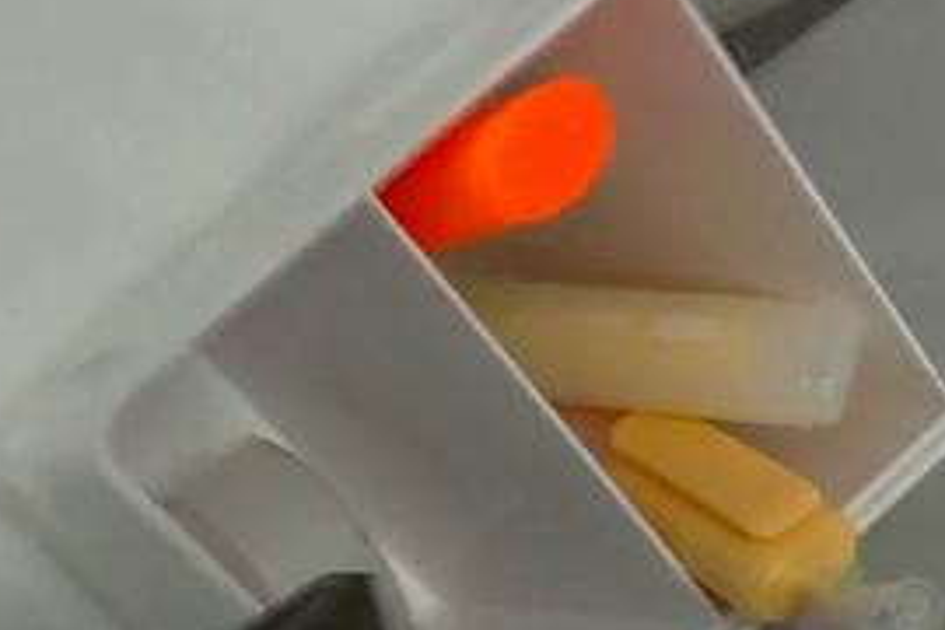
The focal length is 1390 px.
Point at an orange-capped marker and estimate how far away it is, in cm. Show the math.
Position in the image: (512, 166)
Edge pixels: (401, 221), (614, 115)
Size in pixels = sqrt((614 - 401)^2 + (221 - 115)^2) = 238 px
Physical size ≈ 3.4 cm
Distance from the camera = focal length * physical size / size in pixels = 1390 * 3.4 / 238 = 19.9 cm
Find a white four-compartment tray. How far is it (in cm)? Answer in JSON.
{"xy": [918, 166], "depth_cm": 26.2}
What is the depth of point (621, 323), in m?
0.233
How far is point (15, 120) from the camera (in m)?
0.242
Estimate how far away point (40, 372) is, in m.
0.242
